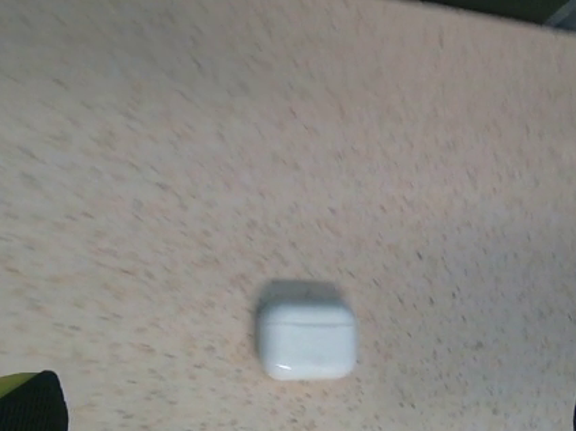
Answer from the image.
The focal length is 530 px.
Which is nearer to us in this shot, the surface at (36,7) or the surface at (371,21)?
The surface at (36,7), by the look of it.
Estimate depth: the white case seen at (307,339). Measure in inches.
Maybe 11.6 in.
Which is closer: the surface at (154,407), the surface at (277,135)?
The surface at (154,407) is nearer.
